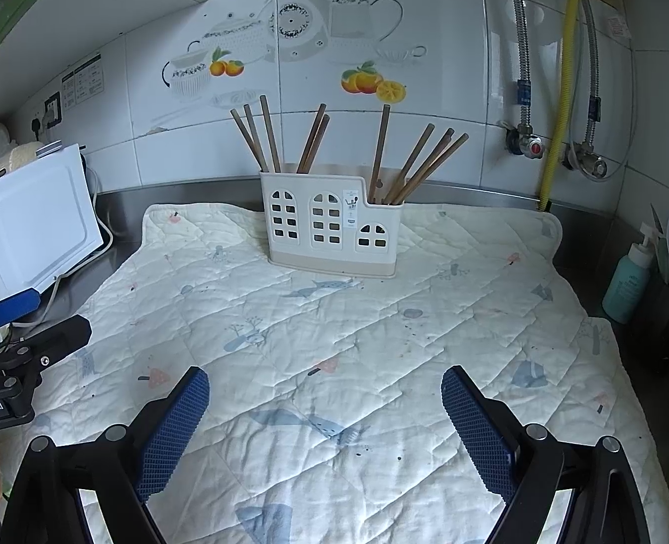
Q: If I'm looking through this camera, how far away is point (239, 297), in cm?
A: 39
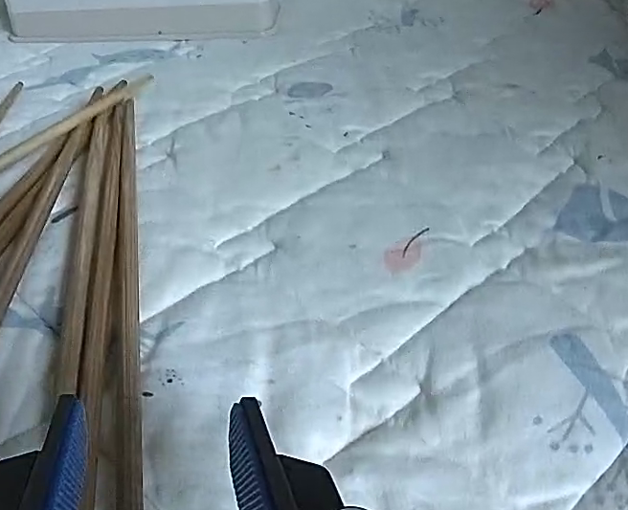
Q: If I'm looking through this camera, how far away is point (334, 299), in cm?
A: 20
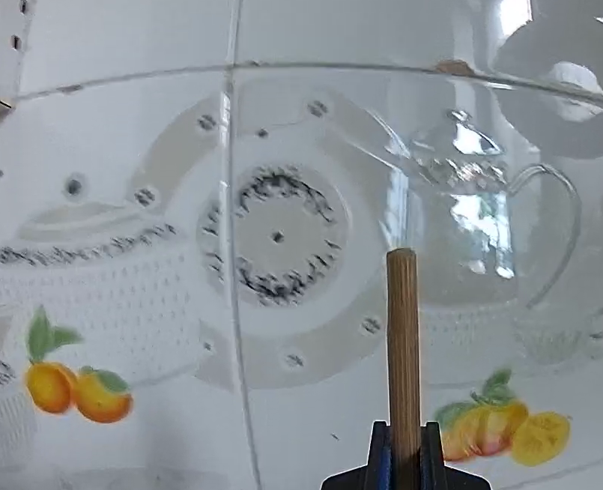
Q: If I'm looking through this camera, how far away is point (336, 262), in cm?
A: 23
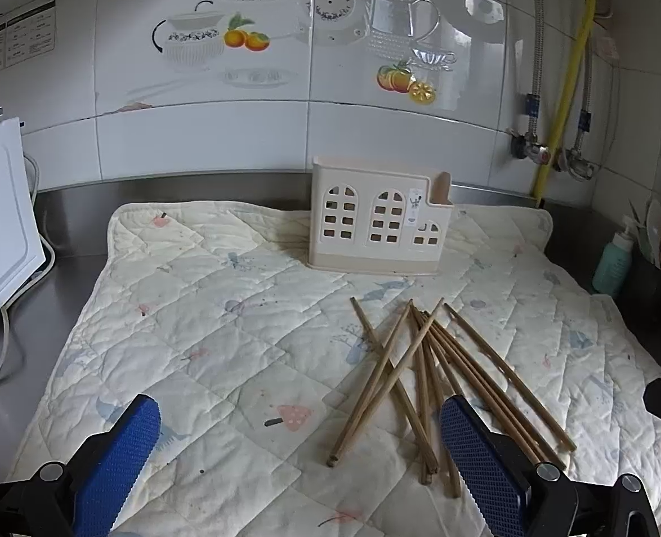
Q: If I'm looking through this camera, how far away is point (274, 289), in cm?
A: 41
